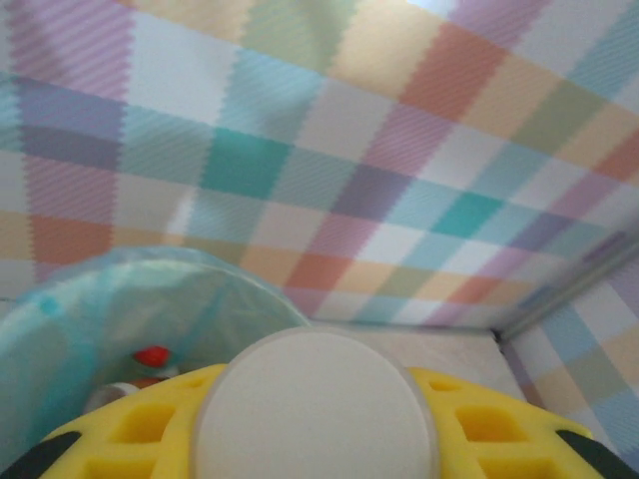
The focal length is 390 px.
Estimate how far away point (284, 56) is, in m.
0.367
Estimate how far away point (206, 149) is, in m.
0.428
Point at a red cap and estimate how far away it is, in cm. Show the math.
Pixel: (154, 356)
Opposite edges: (134, 357), (168, 357)
Size in the image = 168 - 134 = 34 px
Physical size ~ 3.1 cm
Depth = focal length * physical size / size in the image = 390 * 3.1 / 34 = 35.6 cm
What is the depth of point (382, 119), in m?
0.440
